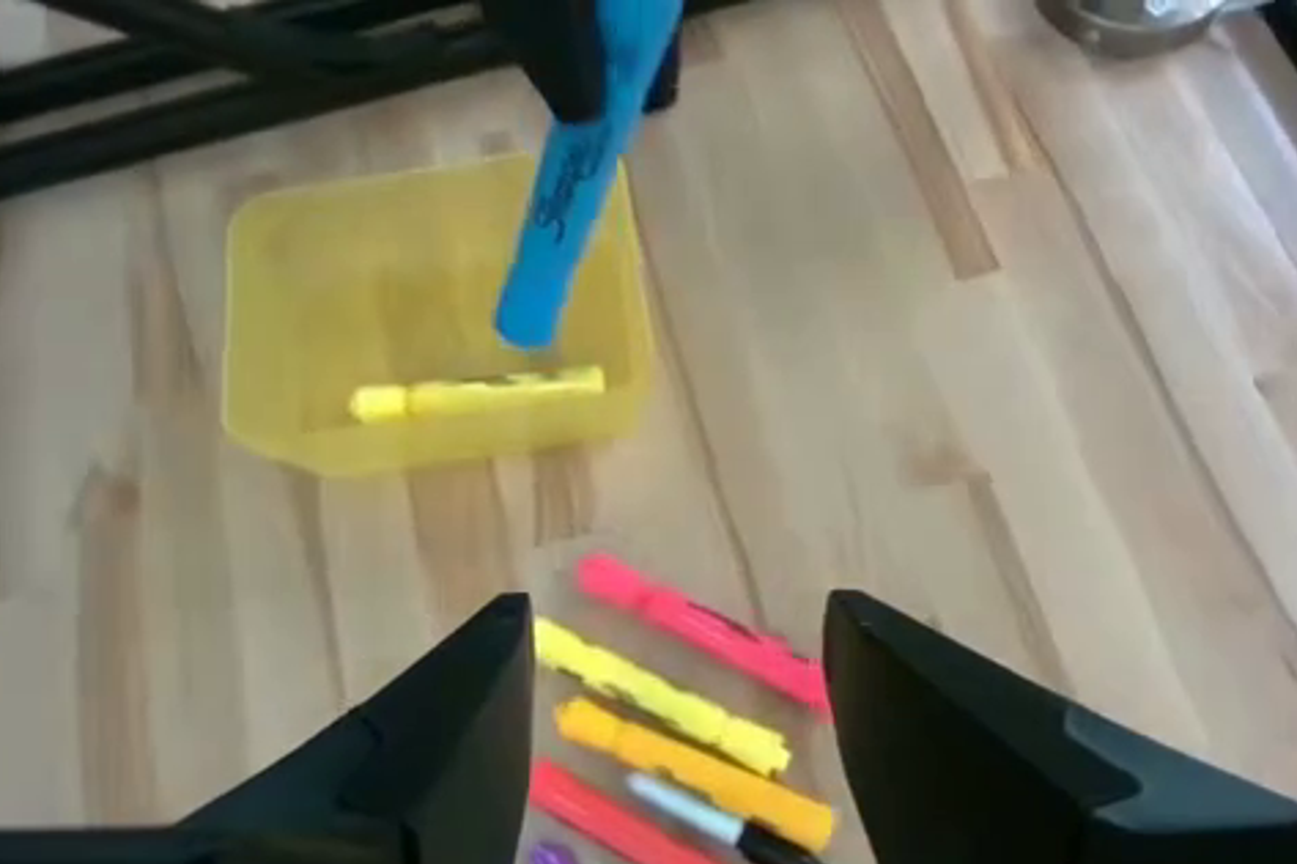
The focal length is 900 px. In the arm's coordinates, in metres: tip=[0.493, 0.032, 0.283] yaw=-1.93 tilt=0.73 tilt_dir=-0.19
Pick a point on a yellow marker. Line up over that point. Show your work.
Yellow marker: pixel (760, 799)
Going straight down, the gripper lands at: (739, 768)
Gap right in the image ~ 0.007 m
Gap up in the image ~ -0.011 m
Image right, in the arm's axes = (cos(yaw), sin(yaw)) = (cos(-1.93), sin(-1.93)) = (-0.352, -0.936)
Image up, in the arm's axes = (-sin(yaw), cos(yaw)) = (0.936, -0.352)
Move = gap right * image right + gap up * image up = 0.007 * (-0.352, -0.936) + (-0.011) * (0.936, -0.352) = (-0.013, -0.003) m
Target = tip + move = (0.493, 0.032) + (-0.013, -0.003) = (0.480, 0.029) m
Length of the move = sqrt((-0.013)**2 + (-0.003)**2) = 0.013 m
Already lined up (within 0.02 m)? 0.013 < 0.02, so yes
